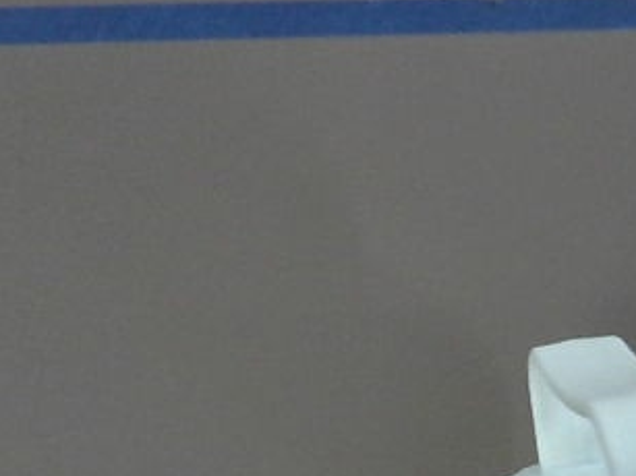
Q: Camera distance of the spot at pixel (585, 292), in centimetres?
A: 27.0 centimetres from the camera.
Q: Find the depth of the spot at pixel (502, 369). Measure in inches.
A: Maybe 10.6 inches.
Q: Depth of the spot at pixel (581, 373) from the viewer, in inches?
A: Roughly 7.2 inches from the viewpoint.
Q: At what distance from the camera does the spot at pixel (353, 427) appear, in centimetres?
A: 27.0 centimetres.
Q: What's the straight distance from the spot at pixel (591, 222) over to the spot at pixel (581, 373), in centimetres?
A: Just about 9.6 centimetres.
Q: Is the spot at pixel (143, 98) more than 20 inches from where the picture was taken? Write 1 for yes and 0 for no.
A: 0
